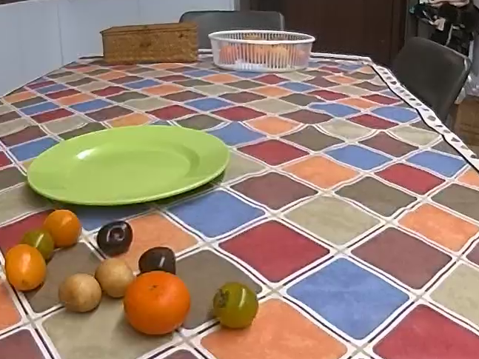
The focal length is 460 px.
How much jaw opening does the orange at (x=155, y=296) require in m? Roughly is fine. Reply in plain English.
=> The estimated width of the orange at (x=155, y=296) is 0.04 m.
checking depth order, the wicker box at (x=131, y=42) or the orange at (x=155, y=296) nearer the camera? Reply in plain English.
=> Between the wicker box at (x=131, y=42) and the orange at (x=155, y=296), the one closer to the camera is the orange.
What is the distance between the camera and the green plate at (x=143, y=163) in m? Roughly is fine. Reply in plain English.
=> The depth at the green plate at (x=143, y=163) is 0.51 m.
